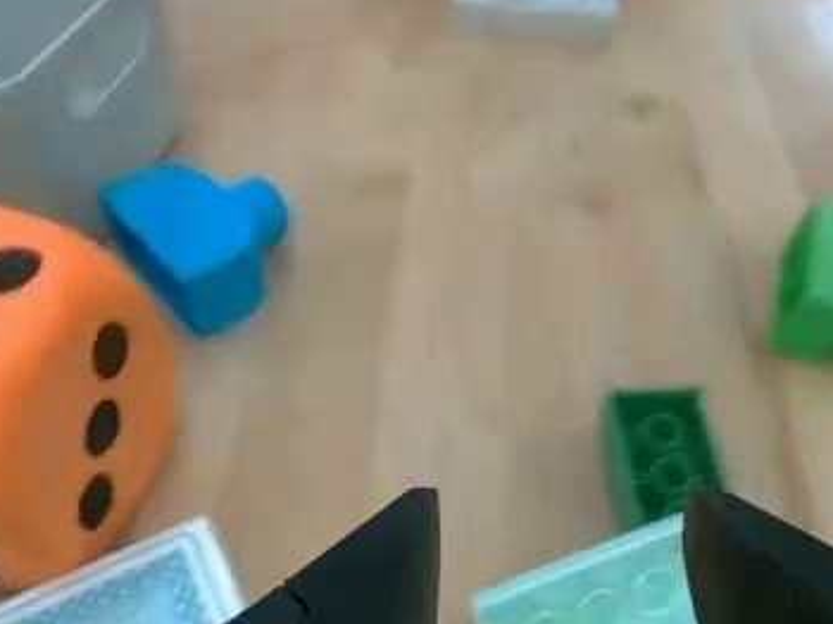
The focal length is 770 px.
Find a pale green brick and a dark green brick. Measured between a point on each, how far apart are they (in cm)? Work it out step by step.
Pale green brick: at (586, 615), depth ≈ 20.5 cm
Dark green brick: at (662, 446), depth ≈ 24.3 cm
Gap in the image plane ≈ 5.1 cm
Depth gap = 24.3 − 20.5 = 3.8 cm
Straight-line distance = √(gap in the image plane² + depth gap²) = √(5.1² + 3.8²) = 6.4 cm
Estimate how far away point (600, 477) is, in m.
0.26
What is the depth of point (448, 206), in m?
0.34
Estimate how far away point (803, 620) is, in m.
0.07
